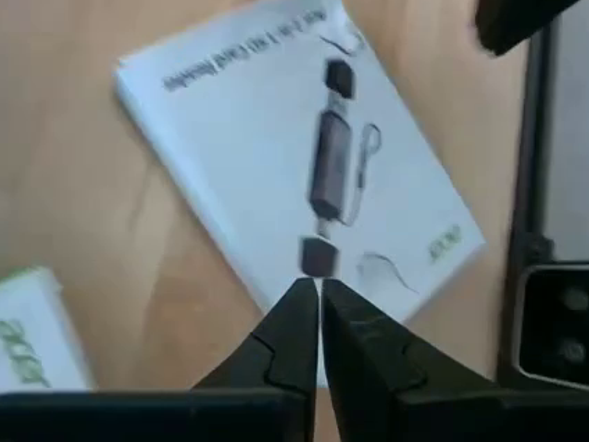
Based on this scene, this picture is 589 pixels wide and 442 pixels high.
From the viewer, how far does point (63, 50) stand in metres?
0.14

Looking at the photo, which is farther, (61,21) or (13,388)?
(61,21)

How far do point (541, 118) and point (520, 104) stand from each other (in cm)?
1.3

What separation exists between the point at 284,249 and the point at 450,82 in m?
0.11

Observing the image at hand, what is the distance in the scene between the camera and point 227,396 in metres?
0.04

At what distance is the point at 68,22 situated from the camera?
0.14 m

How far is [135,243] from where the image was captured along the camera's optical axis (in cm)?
13.7

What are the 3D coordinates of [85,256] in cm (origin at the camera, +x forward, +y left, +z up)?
(13.0, 6.2, -1.0)

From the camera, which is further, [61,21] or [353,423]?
[61,21]

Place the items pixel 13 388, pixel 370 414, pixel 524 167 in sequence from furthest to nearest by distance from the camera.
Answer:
1. pixel 524 167
2. pixel 13 388
3. pixel 370 414

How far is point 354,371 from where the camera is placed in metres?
0.07

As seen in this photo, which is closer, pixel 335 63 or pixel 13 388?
pixel 13 388

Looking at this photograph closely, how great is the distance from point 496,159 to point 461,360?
90 mm

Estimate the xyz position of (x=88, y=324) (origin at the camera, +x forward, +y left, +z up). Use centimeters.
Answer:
(12.9, 6.0, -3.0)

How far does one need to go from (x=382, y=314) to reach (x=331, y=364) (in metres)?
0.02

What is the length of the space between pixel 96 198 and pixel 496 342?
16.6 cm

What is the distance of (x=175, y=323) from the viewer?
5.46 inches

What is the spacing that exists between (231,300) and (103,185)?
0.05 metres

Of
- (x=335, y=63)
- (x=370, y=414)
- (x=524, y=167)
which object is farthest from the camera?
(x=524, y=167)

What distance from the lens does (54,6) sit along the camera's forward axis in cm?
13.6

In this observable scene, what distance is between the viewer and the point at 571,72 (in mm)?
1430

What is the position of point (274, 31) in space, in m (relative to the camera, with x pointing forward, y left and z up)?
(0.162, 0.007, 0.069)

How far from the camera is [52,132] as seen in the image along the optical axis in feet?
0.43
